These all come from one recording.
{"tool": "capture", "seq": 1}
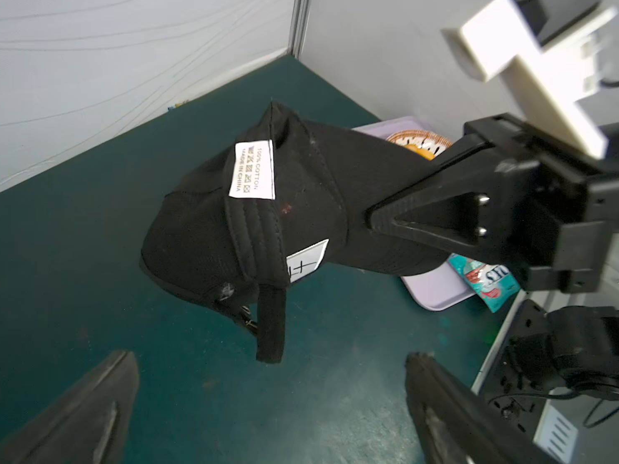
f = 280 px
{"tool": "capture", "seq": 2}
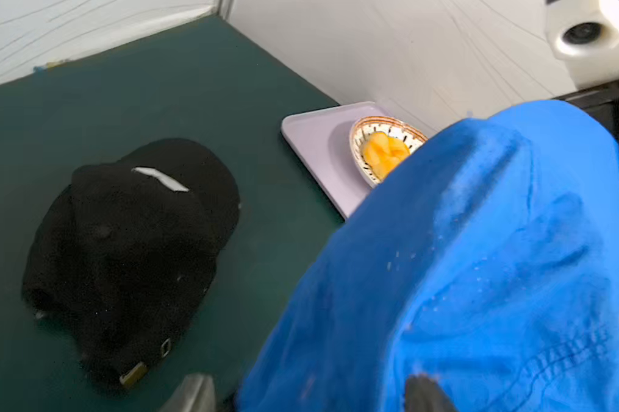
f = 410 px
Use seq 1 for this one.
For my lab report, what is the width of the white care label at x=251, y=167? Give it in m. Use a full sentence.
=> The white care label at x=251, y=167 measures 0.021 m across.
